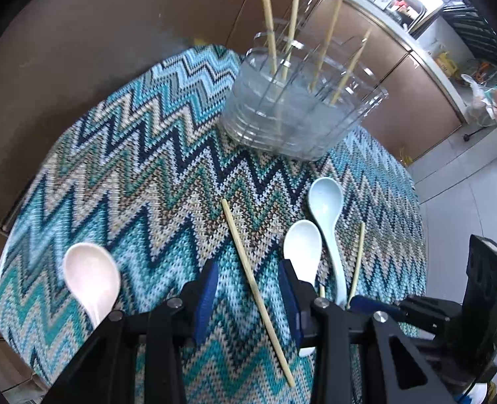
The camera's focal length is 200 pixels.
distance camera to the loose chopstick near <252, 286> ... 6.3 inches.
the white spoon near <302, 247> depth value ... 7.3 inches.
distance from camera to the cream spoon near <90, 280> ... 4.2 inches.
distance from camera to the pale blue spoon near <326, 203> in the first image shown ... 8.5 inches.
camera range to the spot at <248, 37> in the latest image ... 16.9 inches.
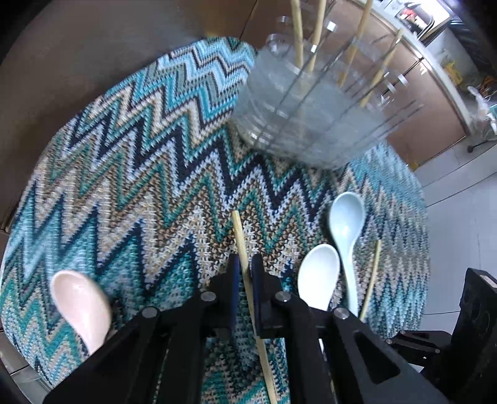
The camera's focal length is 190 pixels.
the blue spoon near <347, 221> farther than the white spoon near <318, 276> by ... 1.0 inches.
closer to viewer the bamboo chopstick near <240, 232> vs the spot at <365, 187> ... The bamboo chopstick near <240, 232>.
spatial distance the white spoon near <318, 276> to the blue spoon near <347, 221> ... 2.6 inches.
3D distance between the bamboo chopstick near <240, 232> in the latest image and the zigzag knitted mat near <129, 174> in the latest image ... 4.0 inches.
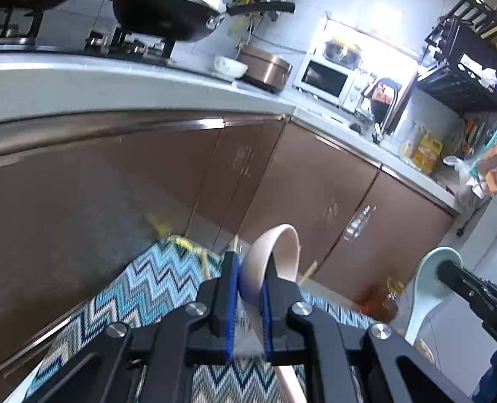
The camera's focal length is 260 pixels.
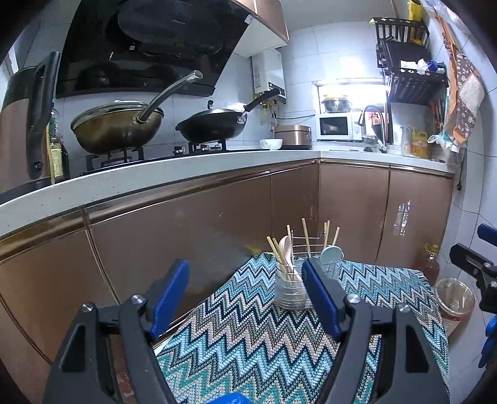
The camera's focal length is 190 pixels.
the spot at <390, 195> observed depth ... 34.3 inches.
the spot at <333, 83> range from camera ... 51.8 inches.
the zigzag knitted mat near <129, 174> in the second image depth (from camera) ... 5.2 inches.
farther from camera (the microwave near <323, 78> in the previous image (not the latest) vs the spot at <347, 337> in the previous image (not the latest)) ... The microwave near <323, 78> in the previous image (not the latest).
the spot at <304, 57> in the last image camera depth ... 53.6 inches.
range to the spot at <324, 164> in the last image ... 43.0 inches.
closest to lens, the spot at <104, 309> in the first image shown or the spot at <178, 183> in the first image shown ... The spot at <104, 309> in the first image shown.
